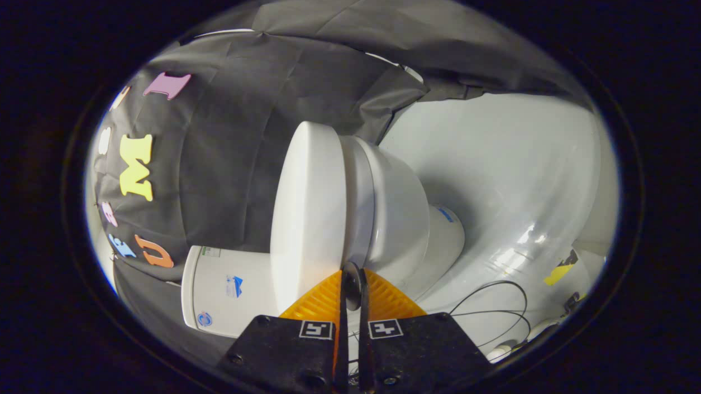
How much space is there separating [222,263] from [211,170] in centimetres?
56.9

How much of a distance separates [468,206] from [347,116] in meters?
0.779

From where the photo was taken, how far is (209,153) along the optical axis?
2.165 ft

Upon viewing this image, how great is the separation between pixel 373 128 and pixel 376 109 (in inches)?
5.16

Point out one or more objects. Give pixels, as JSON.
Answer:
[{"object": "toilet lid", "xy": [308, 214]}, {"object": "yellow-and-black scrap", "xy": [561, 270]}, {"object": "pedestal", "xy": [447, 237]}]

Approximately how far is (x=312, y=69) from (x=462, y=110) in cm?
69.5

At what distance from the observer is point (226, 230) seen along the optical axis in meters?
0.882

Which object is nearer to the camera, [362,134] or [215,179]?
[215,179]

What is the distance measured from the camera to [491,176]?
15.69 inches

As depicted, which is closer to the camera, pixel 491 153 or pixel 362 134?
pixel 491 153

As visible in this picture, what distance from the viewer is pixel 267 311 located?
0.349 meters

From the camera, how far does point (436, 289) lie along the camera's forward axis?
441 millimetres

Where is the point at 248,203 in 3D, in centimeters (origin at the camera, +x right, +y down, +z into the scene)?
(-57.9, 3.9, 90.2)

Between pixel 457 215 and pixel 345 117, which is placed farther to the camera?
pixel 345 117

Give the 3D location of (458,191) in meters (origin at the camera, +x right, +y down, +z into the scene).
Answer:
(0.343, -0.021, 0.498)

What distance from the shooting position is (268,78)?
59.4 cm

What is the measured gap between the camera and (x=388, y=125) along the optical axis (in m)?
0.956

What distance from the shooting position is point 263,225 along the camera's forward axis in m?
1.014
